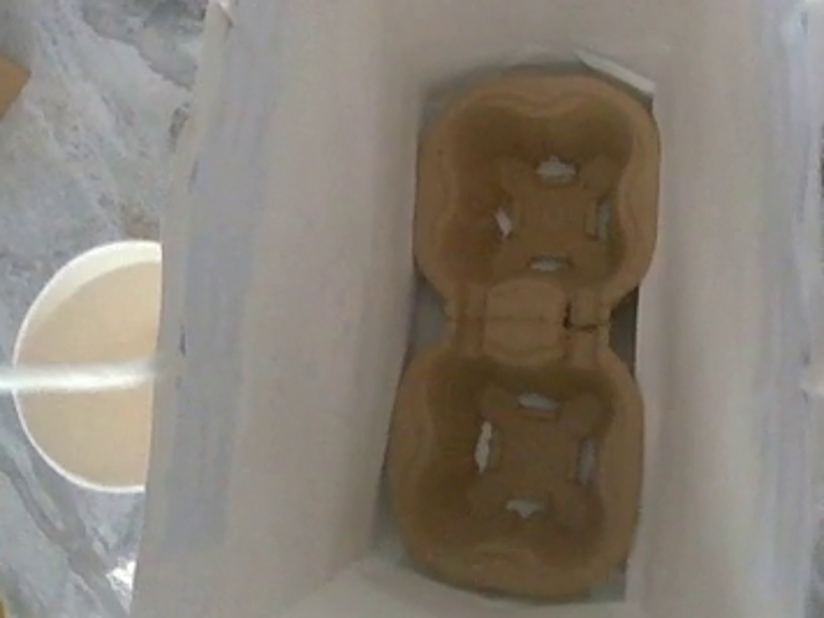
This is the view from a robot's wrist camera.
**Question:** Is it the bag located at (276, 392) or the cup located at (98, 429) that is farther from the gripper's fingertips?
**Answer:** The cup.

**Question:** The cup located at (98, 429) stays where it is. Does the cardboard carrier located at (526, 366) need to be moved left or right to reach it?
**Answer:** Left.

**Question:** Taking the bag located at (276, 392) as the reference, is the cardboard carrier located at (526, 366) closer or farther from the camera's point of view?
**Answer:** Farther.

